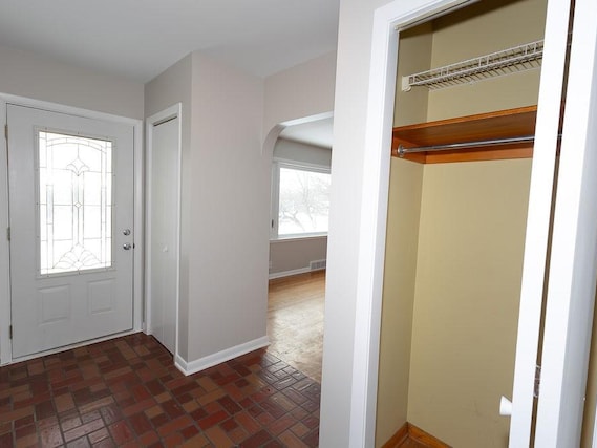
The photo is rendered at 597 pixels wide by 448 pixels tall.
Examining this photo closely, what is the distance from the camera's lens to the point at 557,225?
524mm

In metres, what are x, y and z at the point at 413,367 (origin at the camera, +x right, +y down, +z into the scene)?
(0.70, 0.87, 1.90)

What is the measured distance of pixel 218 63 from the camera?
250 cm

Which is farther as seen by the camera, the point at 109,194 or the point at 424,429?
the point at 109,194

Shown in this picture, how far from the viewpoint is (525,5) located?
4.84ft

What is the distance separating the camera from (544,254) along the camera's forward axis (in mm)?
538

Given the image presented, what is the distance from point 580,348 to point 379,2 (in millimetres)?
1345

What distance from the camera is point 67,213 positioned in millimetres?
2693

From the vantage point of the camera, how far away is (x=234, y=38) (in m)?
2.17

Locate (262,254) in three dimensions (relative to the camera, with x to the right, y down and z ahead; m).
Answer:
(-0.36, 0.30, 3.01)

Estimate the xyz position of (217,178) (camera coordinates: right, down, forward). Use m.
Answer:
(-0.69, -0.38, 2.58)

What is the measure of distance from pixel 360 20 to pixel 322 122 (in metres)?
2.92

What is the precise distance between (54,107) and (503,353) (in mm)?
3683

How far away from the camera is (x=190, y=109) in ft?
7.82

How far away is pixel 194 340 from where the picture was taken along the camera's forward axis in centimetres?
252

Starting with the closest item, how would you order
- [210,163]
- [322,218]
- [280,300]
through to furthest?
[210,163] < [280,300] < [322,218]

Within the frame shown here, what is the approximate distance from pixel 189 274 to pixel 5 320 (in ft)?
5.26

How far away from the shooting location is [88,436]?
5.90 feet

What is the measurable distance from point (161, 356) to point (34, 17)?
2719mm

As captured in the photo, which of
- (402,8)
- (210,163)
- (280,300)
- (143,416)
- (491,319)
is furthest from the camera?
(280,300)

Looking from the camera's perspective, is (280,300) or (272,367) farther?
(280,300)

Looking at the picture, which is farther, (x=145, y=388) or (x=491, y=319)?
(x=145, y=388)

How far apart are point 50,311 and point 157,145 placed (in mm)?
1787
